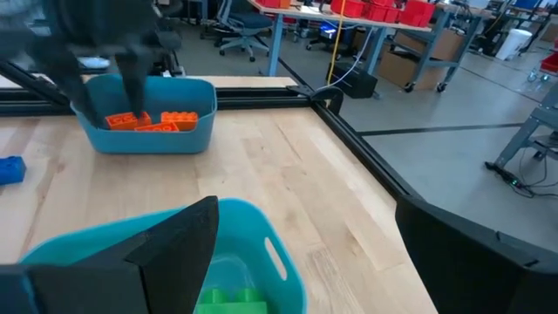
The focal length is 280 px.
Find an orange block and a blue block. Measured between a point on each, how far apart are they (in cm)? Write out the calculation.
Orange block: pixel (123, 121), depth ≈ 46.7 cm
Blue block: pixel (12, 165), depth ≈ 35.8 cm
Difference across the image ≈ 10.7 cm
Depth difference = 46.7 - 35.8 = 10.9 cm
Total distance = √(difference across the image² + depth difference²) = √(10.7² + 10.9²) = 15.3 cm
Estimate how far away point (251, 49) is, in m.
3.690
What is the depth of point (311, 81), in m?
3.265
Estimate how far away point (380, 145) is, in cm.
232.7
